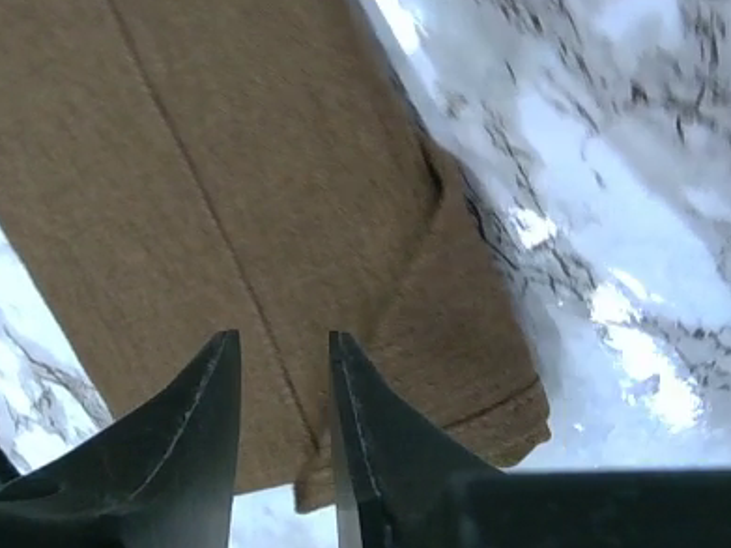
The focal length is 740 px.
1. If I'm looking through this camera, how far away is the point at (472, 369), in centimeters? Number only.
20.1
2. Report the depth value at the point at (335, 343). Report lengths in centimeters. Number only.
14.2
3. what depth is the point at (286, 73) at
Report lengths in centimeters. Number only.
19.7
4. If you stretched a string from the point at (715, 399) straight to the point at (472, 369), how long would it be, in centimeters? Number only.
6.1
